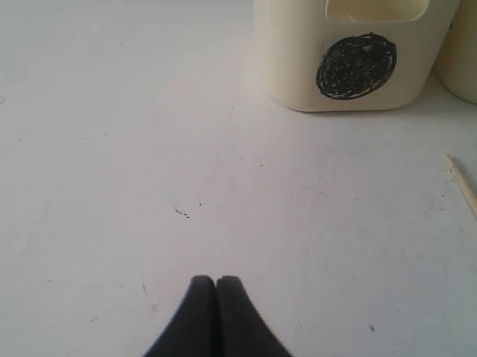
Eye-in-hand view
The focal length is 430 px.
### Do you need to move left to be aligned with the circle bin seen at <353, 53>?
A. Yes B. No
B

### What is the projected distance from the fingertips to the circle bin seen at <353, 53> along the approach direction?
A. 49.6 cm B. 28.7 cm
B

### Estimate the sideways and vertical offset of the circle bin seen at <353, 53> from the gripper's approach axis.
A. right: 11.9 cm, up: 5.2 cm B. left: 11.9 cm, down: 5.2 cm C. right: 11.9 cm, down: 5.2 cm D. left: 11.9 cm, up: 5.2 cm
A

